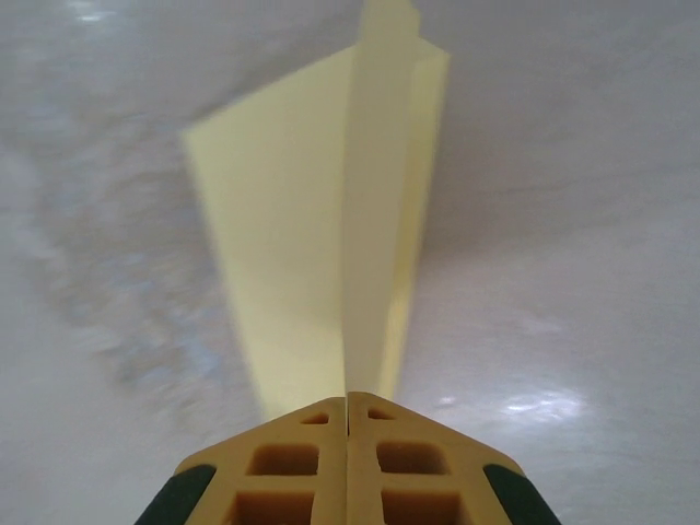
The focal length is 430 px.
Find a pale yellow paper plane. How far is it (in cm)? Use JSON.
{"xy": [312, 170], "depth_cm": 12.9}
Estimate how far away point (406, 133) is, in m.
0.123
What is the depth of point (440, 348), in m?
0.135
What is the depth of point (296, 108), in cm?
12.7
